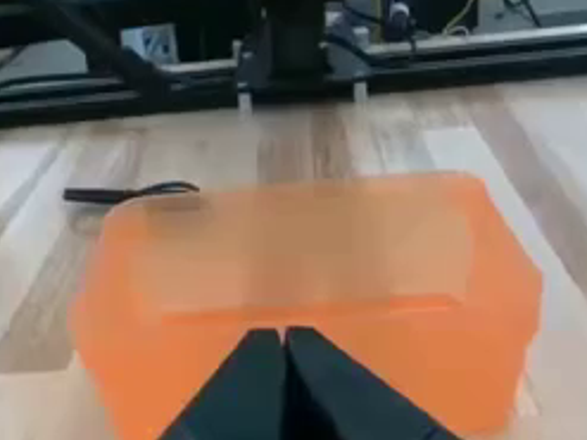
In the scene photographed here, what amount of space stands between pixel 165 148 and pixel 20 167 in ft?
0.420

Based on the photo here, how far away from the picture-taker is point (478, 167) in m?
0.578

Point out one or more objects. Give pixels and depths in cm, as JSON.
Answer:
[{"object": "bin", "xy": [307, 300], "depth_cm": 43.1}]

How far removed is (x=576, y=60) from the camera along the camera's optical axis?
2.478 ft

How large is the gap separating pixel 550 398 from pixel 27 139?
21.60 inches

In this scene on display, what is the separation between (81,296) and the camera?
329mm

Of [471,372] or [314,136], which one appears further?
[314,136]

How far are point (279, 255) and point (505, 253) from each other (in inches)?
4.93

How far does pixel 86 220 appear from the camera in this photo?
1.801 ft

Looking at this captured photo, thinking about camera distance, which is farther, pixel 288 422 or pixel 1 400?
pixel 1 400

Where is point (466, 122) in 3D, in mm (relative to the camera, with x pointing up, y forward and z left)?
(80, 660, -140)

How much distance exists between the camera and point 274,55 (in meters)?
0.735

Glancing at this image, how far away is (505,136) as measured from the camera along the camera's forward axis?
0.626m

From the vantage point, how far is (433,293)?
1.390ft

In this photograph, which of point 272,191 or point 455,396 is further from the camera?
point 272,191

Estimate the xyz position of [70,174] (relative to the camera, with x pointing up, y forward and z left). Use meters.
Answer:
(0.037, 0.630, 0.186)

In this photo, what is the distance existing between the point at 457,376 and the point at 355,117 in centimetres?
41.7

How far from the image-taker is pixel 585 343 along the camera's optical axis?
0.383m
